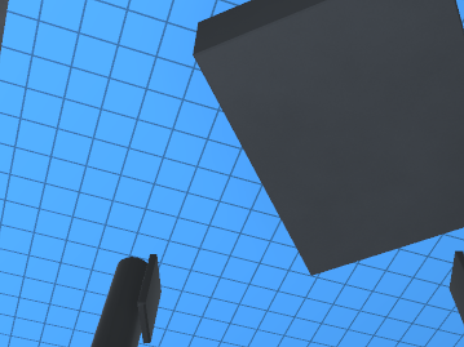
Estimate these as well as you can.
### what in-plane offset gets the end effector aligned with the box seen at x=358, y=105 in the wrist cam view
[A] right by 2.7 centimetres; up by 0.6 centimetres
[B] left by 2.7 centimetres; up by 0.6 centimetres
A

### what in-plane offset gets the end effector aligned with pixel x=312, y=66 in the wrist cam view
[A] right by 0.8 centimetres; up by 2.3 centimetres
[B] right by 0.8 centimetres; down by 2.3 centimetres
A

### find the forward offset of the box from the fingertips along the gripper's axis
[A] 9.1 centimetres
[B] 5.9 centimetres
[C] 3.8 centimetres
A

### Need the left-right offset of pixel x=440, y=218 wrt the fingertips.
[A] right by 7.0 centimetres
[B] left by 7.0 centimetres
A

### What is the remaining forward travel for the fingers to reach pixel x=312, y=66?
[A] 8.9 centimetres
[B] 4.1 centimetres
A

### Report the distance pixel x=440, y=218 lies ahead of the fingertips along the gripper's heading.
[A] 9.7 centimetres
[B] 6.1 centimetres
A

